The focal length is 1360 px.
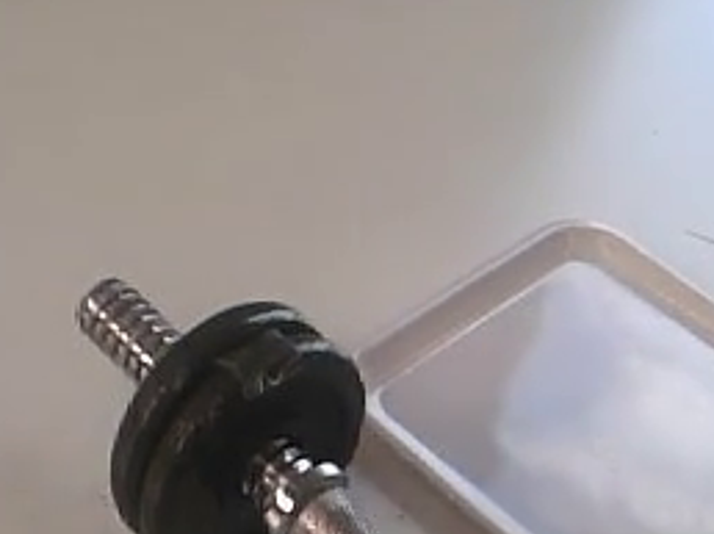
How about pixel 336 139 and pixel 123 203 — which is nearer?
pixel 123 203

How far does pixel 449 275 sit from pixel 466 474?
5.46 inches

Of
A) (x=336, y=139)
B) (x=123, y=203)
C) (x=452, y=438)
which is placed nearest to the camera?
(x=452, y=438)

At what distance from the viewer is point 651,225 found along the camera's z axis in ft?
2.289

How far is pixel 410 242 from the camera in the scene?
0.639m

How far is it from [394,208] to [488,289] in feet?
0.269

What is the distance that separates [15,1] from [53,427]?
1.034 feet

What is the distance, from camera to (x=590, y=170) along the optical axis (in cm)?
72.7

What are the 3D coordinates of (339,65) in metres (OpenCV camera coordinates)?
(-0.010, -0.111, 0.756)

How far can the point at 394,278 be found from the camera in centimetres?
61.5

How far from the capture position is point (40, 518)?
1.517 feet

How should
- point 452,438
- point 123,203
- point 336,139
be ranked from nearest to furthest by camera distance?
1. point 452,438
2. point 123,203
3. point 336,139

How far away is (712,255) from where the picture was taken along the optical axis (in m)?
0.687

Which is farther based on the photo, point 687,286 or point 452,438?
point 687,286

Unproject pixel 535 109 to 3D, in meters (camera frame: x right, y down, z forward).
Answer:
(0.099, -0.088, 0.767)

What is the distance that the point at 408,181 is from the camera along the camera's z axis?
681 mm

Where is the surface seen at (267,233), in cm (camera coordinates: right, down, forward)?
(-4.1, -1.5, 61.9)

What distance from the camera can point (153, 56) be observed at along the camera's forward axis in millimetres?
717

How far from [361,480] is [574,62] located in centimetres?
40.4

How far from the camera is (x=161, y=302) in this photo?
0.565m

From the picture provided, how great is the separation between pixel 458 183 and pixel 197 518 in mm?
307

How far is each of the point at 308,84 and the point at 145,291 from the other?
206 millimetres
